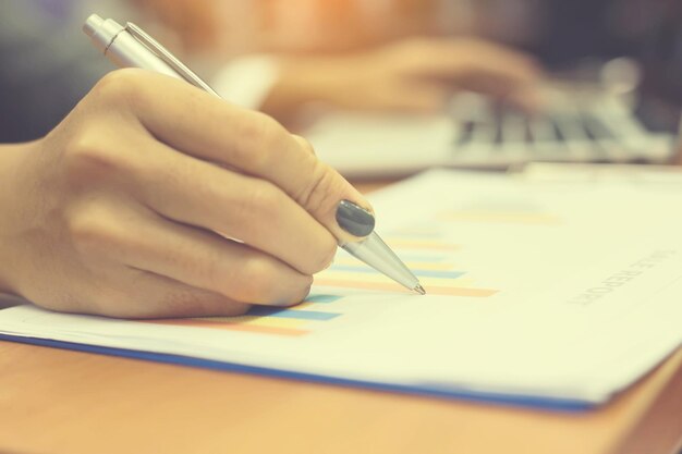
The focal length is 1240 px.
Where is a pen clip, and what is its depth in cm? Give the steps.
Pixel: (168, 58)
Edge pixels: (125, 24), (219, 97)
Size in the image = sqrt((219 - 125)^2 + (97 - 24)^2) = 119 px
Real size: about 3.5 cm
Depth = focal length * real size / size in the image = 1240 * 3.5 / 119 = 36.5 cm
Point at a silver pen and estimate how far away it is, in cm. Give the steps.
Pixel: (168, 63)
Edge pixels: (93, 14), (423, 292)
Size in the image = sqrt((423 - 93)^2 + (292 - 14)^2) = 431 px
Real size: about 12.6 cm
Depth = focal length * real size / size in the image = 1240 * 12.6 / 431 = 36.3 cm
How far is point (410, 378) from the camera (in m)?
0.288
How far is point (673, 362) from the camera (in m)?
0.296
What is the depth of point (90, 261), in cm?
34.6
